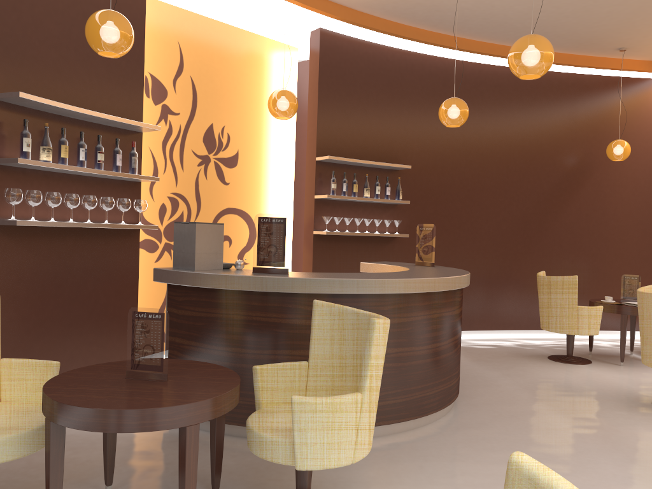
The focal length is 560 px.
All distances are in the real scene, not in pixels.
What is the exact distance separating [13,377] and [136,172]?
232 centimetres

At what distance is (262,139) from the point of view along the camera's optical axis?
23.1 ft

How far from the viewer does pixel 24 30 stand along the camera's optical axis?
13.4 feet

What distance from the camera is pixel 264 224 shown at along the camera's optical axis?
3.92m

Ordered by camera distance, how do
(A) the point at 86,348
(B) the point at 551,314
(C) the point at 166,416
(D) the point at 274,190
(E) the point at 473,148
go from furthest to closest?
(E) the point at 473,148 > (D) the point at 274,190 > (B) the point at 551,314 > (A) the point at 86,348 > (C) the point at 166,416

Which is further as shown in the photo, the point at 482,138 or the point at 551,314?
the point at 482,138

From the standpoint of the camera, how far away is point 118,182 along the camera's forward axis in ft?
16.1

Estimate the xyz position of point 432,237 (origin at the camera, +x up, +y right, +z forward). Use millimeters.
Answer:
(65, 1028, 5478)

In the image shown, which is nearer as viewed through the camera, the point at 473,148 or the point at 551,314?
the point at 551,314

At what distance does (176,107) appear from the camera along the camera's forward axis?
6.18 m

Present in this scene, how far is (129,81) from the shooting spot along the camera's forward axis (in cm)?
495

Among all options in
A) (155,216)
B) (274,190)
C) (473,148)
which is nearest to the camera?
(155,216)

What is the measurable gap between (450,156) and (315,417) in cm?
582

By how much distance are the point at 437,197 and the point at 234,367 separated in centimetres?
461

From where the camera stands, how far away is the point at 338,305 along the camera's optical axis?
3.13m

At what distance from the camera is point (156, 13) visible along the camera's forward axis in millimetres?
5979

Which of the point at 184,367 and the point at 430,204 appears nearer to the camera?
the point at 184,367

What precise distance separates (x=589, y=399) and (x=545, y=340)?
115 inches

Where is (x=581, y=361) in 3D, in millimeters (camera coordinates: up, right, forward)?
(-1349, 2936, 6486)

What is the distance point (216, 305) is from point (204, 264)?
1.22 ft

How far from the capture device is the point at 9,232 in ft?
13.3

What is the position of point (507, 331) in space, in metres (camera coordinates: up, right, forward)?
(-1.25, 2.60, 8.11)

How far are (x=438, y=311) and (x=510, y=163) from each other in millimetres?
4476
